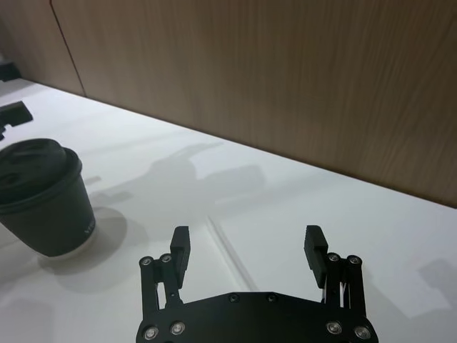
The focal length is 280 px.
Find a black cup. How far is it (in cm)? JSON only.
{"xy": [45, 205], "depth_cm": 23.9}
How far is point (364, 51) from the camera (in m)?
0.282
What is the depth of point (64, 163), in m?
0.255
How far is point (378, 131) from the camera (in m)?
0.320
